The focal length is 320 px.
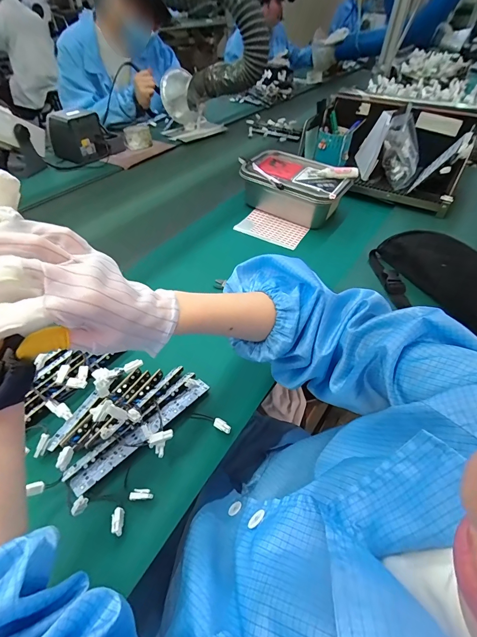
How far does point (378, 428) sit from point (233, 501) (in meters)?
0.22

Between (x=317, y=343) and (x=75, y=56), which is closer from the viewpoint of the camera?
(x=317, y=343)

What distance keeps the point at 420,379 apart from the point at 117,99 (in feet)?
4.47

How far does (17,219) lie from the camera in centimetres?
23.8

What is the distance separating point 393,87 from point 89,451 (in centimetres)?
122.6

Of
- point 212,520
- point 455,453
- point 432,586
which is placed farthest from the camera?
point 212,520

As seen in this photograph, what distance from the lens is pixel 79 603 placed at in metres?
0.19

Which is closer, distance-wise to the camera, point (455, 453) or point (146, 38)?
point (455, 453)

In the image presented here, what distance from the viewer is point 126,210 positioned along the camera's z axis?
2.971 ft

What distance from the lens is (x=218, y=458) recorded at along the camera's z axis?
39.9cm

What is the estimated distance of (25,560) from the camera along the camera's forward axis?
6.89 inches

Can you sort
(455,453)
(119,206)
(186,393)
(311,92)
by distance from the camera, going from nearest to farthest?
(455,453)
(186,393)
(119,206)
(311,92)

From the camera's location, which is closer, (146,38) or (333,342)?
(333,342)

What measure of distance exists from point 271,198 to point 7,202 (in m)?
0.60

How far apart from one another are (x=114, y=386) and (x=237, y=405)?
17.1 centimetres

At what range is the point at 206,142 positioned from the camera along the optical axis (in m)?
1.16

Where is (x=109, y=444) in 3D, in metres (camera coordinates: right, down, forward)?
(-0.156, 0.152, 0.386)

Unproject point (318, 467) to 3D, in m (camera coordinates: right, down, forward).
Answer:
(0.094, 0.175, 0.375)

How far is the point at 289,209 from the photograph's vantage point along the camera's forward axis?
748 millimetres

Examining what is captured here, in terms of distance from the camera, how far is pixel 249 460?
536 millimetres

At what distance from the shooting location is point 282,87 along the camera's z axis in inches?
58.83

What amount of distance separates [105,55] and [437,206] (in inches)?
52.56

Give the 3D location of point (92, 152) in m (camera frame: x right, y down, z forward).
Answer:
(-0.443, -0.503, 0.968)
